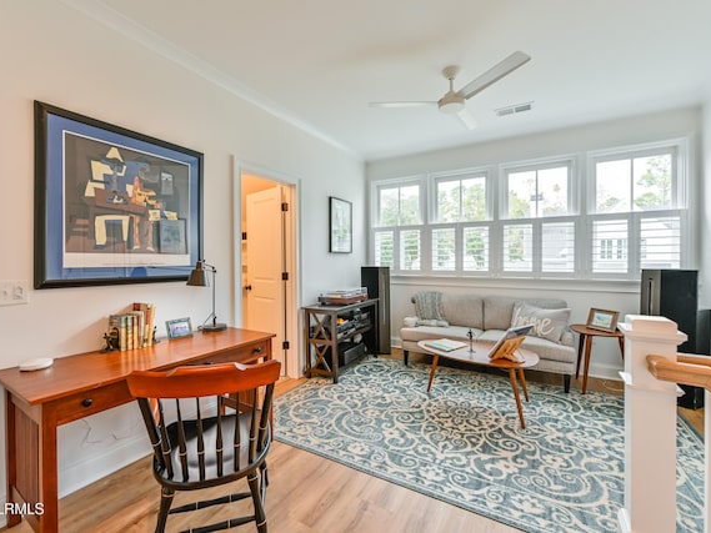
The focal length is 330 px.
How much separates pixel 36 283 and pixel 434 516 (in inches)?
95.3

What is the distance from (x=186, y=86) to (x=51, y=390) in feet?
7.18

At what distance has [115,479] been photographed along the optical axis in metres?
1.94

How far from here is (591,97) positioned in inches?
128

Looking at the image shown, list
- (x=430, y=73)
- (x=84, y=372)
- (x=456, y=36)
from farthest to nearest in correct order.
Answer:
(x=430, y=73)
(x=456, y=36)
(x=84, y=372)

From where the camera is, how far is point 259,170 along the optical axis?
310 cm

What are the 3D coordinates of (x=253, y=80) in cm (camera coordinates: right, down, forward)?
(-88, -159, 278)

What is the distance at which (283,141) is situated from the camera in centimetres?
340

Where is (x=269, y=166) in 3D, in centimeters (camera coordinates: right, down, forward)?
(-86, -99, 322)

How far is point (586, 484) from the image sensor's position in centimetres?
194

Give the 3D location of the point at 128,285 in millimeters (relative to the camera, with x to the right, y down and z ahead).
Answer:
(-1487, 122, 2098)

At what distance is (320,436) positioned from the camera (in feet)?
7.96

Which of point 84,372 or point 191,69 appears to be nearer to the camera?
point 84,372

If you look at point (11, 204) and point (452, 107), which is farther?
point (452, 107)

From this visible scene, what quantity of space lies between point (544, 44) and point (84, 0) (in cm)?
296

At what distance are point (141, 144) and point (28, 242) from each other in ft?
2.90

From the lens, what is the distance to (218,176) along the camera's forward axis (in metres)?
2.70

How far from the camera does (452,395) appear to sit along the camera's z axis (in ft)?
10.3

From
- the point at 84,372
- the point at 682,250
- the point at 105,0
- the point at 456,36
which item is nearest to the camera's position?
the point at 84,372

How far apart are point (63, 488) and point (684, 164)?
225 inches

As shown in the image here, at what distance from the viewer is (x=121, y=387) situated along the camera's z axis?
5.09 feet

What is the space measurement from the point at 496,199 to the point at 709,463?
3.61m

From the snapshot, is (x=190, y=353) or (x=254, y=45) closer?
(x=190, y=353)
